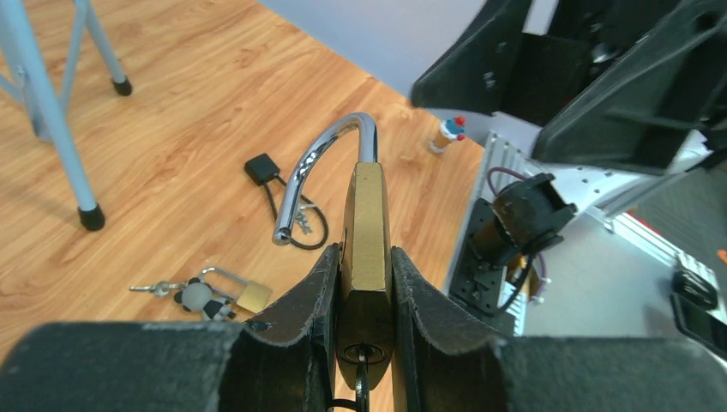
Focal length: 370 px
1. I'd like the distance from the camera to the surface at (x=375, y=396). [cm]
38.2
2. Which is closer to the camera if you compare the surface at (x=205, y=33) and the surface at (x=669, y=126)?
surface at (x=669, y=126)
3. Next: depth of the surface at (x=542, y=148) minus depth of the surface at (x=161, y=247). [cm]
-23.8
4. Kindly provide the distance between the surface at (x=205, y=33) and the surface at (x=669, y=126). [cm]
63.0
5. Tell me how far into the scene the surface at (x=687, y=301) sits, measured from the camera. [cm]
65.4
